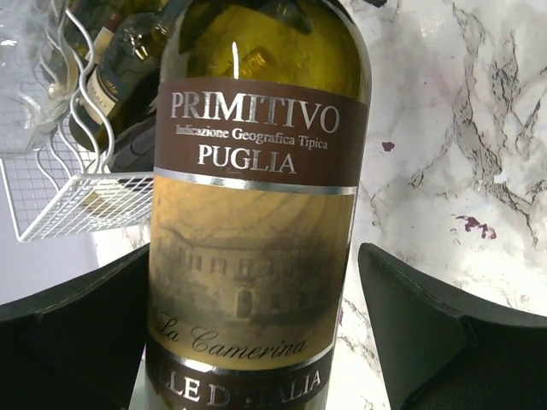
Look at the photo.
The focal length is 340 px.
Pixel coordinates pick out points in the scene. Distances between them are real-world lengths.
Q: Based on this photo, what's the distance between pixel (x=510, y=178) and pixel (x=298, y=366)?
A: About 0.183 meters
Q: Based on this photo, what's the distance between pixel (x=496, y=89) and pixel (x=129, y=182)?
A: About 0.296 meters
Q: Based on this photo, what's the distance between pixel (x=507, y=253) and pixel (x=249, y=392)?
A: About 0.192 meters
